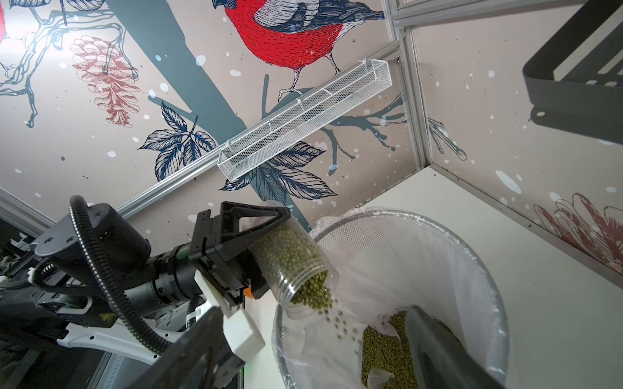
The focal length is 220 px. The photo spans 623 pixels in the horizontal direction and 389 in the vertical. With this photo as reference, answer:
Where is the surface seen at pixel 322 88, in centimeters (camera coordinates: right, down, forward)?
(2.5, -24.6, 55.5)

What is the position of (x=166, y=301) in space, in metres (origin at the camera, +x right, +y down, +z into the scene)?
(-0.160, 0.111, 0.238)

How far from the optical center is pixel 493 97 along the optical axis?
17.47 inches

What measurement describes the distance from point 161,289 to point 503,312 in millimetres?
324

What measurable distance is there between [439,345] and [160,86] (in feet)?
2.13

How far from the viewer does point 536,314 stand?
0.37 metres

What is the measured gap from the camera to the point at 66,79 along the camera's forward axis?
0.46 metres

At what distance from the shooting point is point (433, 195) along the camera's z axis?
0.63 meters

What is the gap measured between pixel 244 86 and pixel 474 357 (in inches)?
24.85

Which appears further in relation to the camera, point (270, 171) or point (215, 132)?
point (270, 171)

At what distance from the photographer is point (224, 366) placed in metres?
0.17

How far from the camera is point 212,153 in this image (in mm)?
574

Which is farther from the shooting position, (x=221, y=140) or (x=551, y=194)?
(x=221, y=140)

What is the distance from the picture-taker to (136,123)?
0.53 metres

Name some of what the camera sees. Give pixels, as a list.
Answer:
- short clear jar (297, 265)
- clear bin (405, 215)

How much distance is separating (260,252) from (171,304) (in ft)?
0.38

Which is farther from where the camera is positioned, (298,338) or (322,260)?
(298,338)

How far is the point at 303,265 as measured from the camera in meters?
0.20
